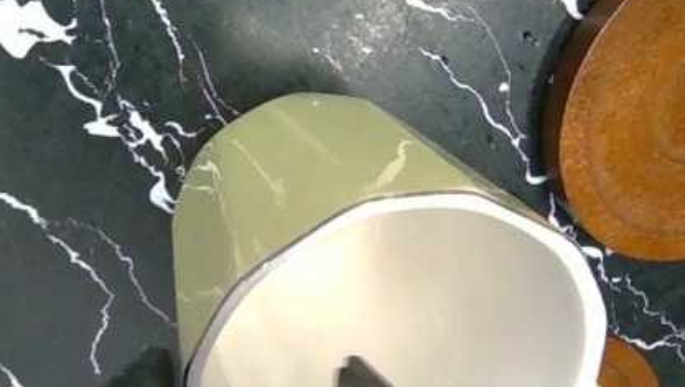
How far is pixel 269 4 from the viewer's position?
0.697 feet

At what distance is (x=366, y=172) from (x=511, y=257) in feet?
0.130

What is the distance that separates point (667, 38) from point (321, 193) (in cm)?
15.7

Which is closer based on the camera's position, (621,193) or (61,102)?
(61,102)

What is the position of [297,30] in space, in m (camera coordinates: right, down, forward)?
(-0.014, -0.048, 0.217)

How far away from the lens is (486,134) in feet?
0.807

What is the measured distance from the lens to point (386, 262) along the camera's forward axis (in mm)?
201

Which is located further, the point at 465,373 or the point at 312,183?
the point at 465,373

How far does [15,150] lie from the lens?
0.207 m

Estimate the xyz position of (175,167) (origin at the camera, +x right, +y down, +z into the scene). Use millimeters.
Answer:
(-53, -8, 222)

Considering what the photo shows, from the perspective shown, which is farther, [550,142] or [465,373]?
[550,142]

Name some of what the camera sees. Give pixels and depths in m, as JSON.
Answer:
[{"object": "mug", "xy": [369, 321], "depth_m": 0.195}]

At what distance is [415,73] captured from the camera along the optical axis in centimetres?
23.2

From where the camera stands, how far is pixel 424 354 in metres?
0.180

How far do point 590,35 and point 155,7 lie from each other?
5.14 inches

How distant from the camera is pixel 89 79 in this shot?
0.206 meters

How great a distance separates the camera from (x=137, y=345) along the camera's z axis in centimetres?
24.1

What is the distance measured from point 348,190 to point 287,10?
0.342 ft
